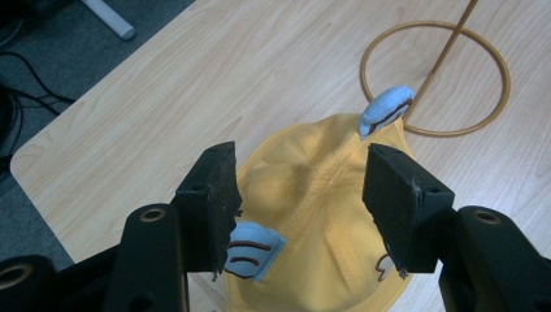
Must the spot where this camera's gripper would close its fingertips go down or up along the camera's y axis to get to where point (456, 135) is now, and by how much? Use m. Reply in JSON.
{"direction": "up", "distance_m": 0.029}

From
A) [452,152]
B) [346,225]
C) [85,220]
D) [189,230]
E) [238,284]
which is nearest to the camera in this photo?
[189,230]

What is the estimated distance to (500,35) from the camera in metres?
0.334

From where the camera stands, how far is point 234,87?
35.4cm

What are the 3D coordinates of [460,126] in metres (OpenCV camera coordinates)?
(0.198, -0.032, 0.300)

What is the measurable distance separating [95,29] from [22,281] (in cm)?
161.0

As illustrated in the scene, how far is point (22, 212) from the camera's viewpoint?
100.7 centimetres

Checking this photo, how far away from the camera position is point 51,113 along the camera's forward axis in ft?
3.803

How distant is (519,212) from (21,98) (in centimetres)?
165.9

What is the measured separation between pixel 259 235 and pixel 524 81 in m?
0.346

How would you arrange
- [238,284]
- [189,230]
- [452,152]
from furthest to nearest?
1. [452,152]
2. [238,284]
3. [189,230]

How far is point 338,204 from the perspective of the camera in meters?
0.179

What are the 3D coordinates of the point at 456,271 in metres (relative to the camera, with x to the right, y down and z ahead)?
(0.042, 0.027, 0.065)

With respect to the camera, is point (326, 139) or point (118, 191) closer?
point (326, 139)

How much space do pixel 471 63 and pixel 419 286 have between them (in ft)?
0.846

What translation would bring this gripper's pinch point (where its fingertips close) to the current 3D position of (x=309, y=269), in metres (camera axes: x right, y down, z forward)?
(0.011, 0.062, 0.058)

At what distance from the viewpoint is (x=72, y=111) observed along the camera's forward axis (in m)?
0.371

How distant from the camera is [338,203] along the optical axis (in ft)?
0.586

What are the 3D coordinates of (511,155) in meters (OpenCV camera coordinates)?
(0.238, -0.001, 0.282)

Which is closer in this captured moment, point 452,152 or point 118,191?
point 452,152

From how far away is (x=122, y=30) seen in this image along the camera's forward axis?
1.236 meters

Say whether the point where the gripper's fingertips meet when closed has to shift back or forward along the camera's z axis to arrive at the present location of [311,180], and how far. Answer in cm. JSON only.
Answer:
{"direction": "forward", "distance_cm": 4.9}

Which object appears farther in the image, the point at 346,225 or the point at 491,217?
the point at 346,225

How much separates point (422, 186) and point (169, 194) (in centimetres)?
28.6

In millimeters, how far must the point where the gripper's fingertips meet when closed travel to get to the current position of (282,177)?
83

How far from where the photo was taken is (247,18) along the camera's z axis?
1.294 feet

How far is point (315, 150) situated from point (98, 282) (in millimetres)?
175
